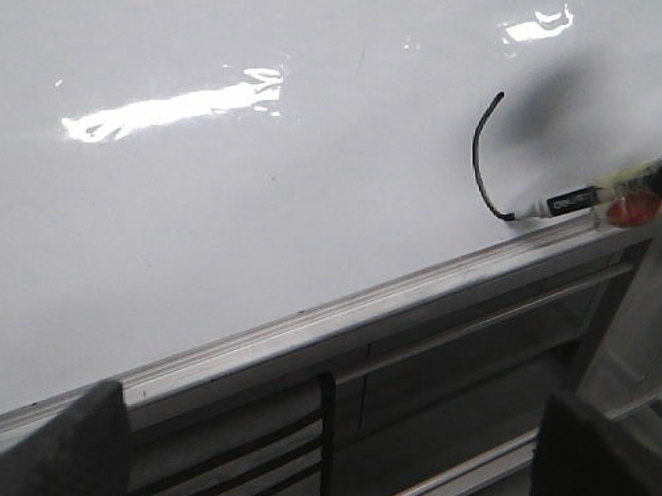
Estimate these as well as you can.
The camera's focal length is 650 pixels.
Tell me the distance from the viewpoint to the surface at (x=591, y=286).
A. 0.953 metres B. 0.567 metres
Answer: B
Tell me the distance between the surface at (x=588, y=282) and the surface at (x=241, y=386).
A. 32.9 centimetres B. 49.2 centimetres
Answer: A
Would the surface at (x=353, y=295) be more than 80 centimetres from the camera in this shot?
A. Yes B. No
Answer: B
